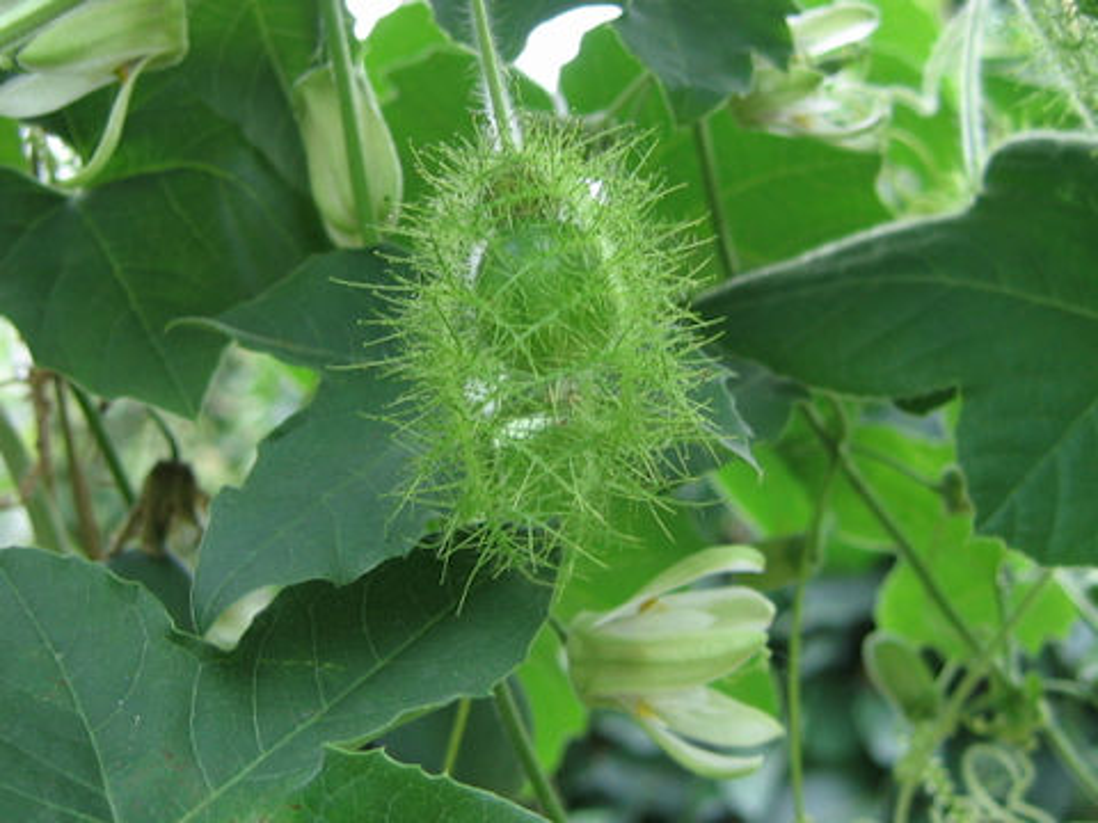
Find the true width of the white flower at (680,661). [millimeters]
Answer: 27 millimeters
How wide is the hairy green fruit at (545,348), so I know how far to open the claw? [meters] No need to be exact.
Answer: 0.04 meters
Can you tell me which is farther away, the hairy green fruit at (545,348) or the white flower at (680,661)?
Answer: The white flower
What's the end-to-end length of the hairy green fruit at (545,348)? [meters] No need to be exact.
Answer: 0.05 meters
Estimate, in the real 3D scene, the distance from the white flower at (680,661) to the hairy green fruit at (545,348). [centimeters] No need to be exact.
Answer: 6 centimeters
